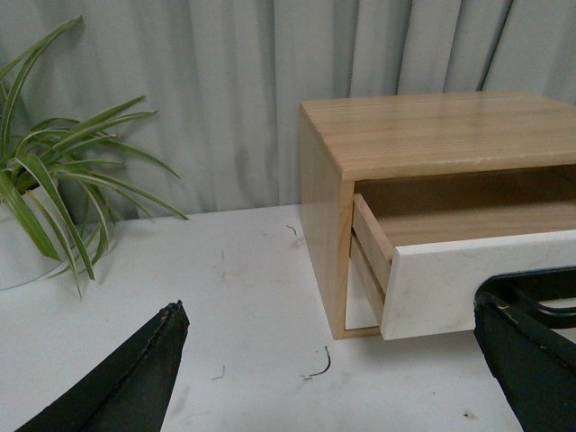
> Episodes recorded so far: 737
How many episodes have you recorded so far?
737 episodes
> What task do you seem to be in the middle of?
Opening or closing a drawer
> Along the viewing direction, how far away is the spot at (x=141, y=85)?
0.531 meters
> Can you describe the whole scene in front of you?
A wooden cabinet with a white-fronted drawer pulled open stands on a pale, marked surface. A leafy green plant in a white pot is on the left, and a grey curtain hangs behind. Two dark gripper fingers reach in from the bottom of the view.
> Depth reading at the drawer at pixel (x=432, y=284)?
0.231 meters
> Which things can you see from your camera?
I can see a wooden cabinet with an open drawer, a potted plant, a grey curtain, a pale marked surface and two dark gripper fingers.
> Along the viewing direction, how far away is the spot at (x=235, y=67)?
0.532 meters
